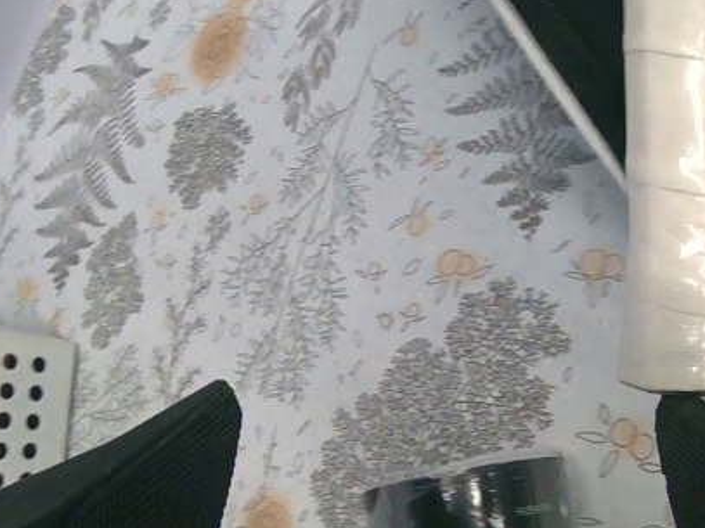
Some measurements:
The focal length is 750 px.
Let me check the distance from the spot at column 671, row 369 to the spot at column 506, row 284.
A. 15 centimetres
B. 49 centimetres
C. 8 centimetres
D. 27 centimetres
A.

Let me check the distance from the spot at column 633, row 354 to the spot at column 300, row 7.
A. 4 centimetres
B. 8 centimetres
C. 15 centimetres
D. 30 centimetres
D.

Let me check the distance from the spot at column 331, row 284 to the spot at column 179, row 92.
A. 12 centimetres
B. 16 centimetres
B.

